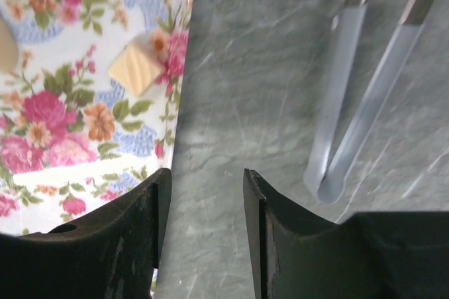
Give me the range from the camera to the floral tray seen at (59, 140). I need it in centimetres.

19.1

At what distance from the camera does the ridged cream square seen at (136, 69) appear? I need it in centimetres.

16.7

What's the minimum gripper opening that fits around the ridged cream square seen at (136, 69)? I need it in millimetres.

24

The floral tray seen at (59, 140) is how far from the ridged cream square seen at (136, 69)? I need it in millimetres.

75

